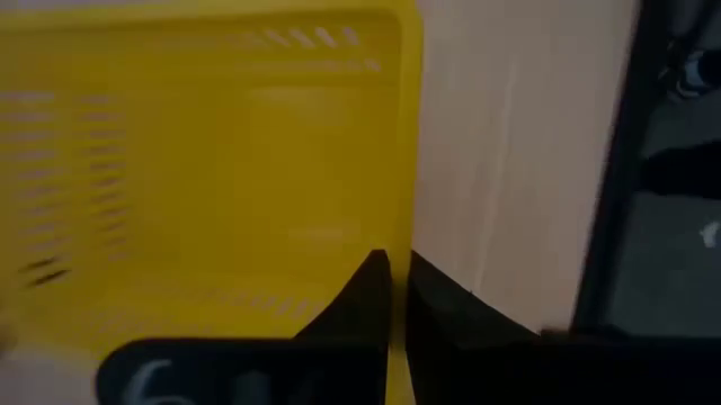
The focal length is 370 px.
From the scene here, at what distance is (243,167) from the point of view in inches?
7.30

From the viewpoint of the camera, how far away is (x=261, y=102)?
7.05 inches

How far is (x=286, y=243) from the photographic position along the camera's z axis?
18.8 cm

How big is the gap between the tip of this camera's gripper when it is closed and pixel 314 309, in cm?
7.9

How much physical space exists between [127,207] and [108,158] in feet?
0.087

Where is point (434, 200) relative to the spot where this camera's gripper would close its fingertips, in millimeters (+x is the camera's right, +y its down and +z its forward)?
(27, -22, 79)

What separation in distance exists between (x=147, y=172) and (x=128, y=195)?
1.5 centimetres

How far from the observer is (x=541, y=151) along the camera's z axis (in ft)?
0.624

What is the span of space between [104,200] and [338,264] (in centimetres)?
12.5

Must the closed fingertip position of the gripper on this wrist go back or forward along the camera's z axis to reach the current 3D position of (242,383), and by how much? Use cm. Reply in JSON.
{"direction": "back", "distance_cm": 7.5}

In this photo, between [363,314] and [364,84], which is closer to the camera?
[363,314]

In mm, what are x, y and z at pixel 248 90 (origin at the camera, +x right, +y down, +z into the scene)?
(-56, -57, 178)

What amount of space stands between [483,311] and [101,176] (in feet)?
0.643

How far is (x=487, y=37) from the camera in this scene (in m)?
0.179

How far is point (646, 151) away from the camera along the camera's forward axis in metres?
0.195

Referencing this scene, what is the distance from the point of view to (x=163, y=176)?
7.40 inches

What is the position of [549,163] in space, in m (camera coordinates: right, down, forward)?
(0.098, -0.022, 0.192)

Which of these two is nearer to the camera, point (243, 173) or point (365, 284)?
point (365, 284)

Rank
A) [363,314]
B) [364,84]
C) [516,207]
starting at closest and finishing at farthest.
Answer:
[363,314]
[364,84]
[516,207]

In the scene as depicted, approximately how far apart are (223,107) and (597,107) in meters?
0.192

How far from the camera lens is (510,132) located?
18.7 cm

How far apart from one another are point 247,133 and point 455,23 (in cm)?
11.6

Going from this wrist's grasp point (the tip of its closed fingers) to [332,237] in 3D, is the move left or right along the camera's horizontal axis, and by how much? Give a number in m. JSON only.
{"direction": "left", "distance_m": 0.025}

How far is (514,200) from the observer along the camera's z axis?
0.193m

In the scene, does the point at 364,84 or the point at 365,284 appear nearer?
the point at 365,284

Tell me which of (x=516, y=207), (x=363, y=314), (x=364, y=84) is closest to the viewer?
(x=363, y=314)

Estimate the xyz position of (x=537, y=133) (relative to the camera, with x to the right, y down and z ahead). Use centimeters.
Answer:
(9.1, -3.8, 18.9)
